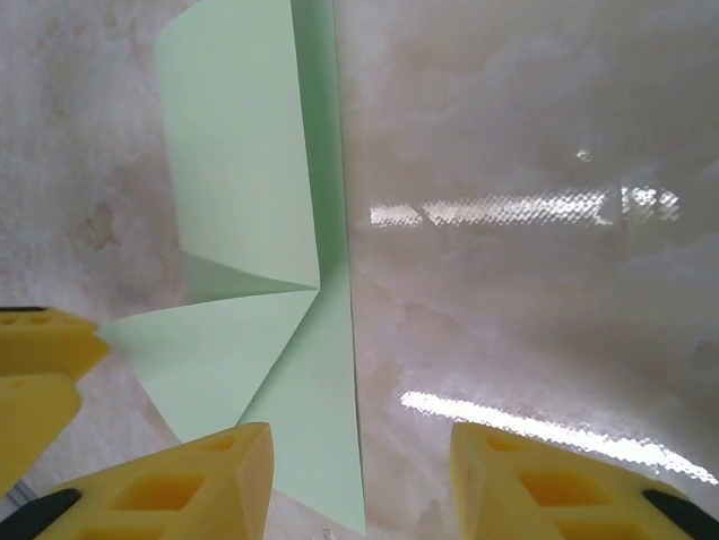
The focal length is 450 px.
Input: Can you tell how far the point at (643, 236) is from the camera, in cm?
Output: The camera is 9.4 cm from the point at (643, 236).
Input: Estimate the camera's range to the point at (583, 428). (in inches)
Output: It's about 4.2 in away.
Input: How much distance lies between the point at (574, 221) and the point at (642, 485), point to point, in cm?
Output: Looks like 5.8 cm.
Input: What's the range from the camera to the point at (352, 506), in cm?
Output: Around 16.1 cm.
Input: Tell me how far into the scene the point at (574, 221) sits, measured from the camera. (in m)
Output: It's roughly 0.102 m from the lens.
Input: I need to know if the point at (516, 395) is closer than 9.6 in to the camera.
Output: Yes
